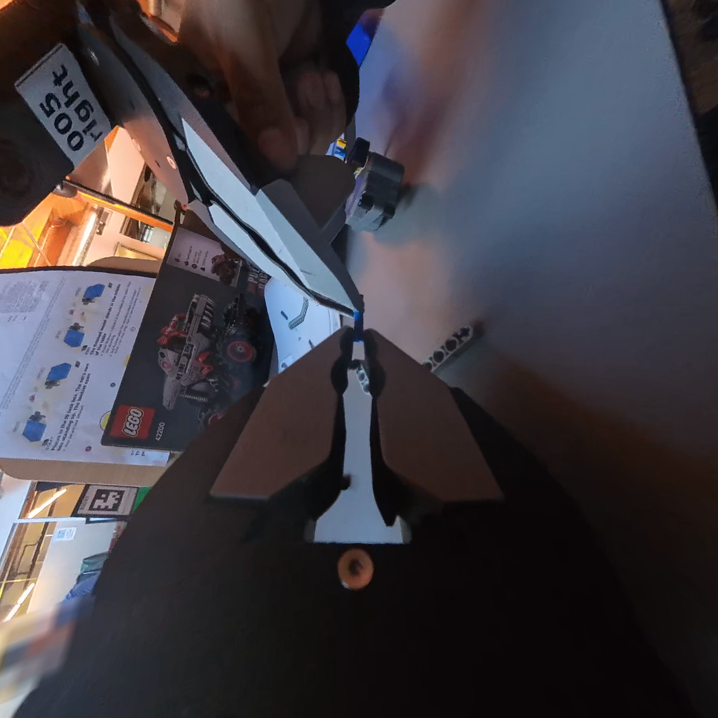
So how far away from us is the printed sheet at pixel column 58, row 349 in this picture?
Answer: 17.0 inches
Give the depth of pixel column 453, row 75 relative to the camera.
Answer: 7.7 inches
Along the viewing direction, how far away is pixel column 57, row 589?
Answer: 163.8 inches
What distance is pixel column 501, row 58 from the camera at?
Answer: 6.3 inches
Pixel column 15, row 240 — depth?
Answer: 188.0 inches
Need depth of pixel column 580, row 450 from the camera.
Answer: 3.6 inches
